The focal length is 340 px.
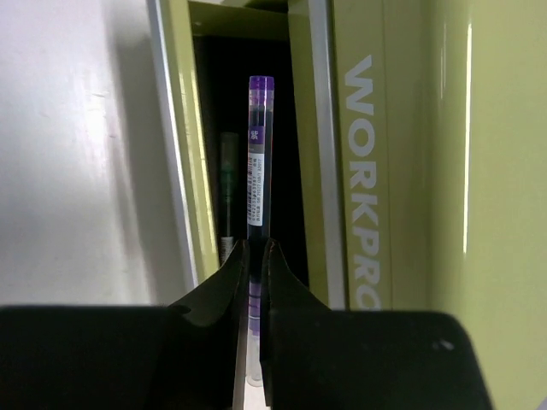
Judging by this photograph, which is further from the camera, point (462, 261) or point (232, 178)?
point (232, 178)

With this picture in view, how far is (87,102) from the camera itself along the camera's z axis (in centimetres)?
23.3

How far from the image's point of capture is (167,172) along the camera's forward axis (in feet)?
0.883

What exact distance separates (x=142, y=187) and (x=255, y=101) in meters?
0.167

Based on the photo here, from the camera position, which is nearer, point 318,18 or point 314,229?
point 318,18

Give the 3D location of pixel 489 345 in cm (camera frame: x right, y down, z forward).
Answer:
(10.1, 6.3, 15.5)

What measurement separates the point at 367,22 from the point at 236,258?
114 mm

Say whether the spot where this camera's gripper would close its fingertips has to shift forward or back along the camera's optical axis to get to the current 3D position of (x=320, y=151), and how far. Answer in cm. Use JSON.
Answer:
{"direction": "forward", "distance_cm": 3.8}

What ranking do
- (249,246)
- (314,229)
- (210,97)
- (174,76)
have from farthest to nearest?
(210,97), (314,229), (174,76), (249,246)

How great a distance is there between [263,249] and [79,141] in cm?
17.9

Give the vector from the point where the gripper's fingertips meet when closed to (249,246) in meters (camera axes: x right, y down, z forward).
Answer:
(-0.003, -0.002, -0.015)

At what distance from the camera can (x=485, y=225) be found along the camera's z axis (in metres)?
0.141

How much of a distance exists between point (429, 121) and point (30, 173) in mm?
241

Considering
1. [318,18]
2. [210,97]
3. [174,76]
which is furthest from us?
[210,97]

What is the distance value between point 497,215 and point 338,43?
0.349 feet

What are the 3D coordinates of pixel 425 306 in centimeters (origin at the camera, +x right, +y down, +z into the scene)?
(6.7, 4.3, 14.7)

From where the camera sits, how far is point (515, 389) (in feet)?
0.579

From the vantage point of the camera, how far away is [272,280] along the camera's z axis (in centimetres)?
9.6

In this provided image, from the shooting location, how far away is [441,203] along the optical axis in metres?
0.133

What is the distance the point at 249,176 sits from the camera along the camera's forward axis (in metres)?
0.133

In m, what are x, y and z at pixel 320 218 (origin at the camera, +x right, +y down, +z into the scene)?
(0.031, 0.005, 0.218)

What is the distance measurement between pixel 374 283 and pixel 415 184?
0.189 ft

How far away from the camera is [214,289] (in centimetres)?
8.9

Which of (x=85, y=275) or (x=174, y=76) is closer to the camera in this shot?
(x=174, y=76)

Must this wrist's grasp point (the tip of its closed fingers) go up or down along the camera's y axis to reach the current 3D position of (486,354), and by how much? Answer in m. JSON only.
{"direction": "down", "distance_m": 0.051}

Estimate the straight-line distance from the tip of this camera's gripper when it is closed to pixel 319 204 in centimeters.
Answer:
8.2

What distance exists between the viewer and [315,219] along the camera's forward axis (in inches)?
8.89
